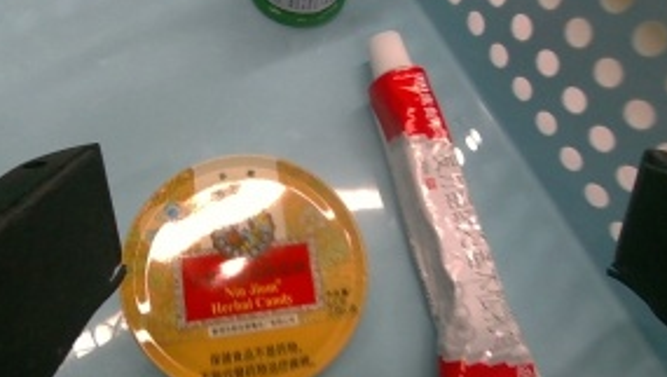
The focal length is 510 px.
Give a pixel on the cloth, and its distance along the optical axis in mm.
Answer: Not found
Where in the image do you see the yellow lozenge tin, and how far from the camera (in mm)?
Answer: column 242, row 277, 142 mm
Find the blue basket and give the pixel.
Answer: column 586, row 80
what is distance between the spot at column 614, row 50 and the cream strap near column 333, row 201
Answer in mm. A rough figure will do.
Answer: Not in the image
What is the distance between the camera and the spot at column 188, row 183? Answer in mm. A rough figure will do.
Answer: Around 148 mm
